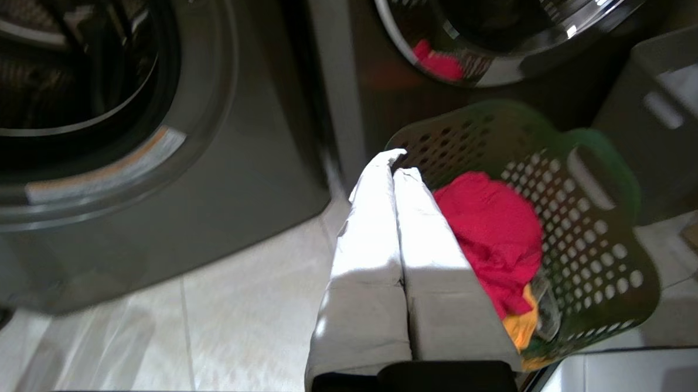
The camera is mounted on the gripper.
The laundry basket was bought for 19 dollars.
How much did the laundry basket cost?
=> 19 dollars
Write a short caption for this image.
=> Robot gripper reaching over a laundry basket
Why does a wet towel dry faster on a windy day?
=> Wind carries away the moist air near the towel, so water evaporates from it more quickly.
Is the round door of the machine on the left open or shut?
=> It looks open
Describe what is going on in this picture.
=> A gripper with two pale fingers points down toward a green plastic basket with holes in its sides, which has some clothes in it. Two dark grey front-loading laundry machines stand nearby on a light tiled floor. A grey bin is partly visible at the right edge.
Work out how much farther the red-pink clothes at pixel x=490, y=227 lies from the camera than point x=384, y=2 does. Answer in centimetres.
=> 18.4
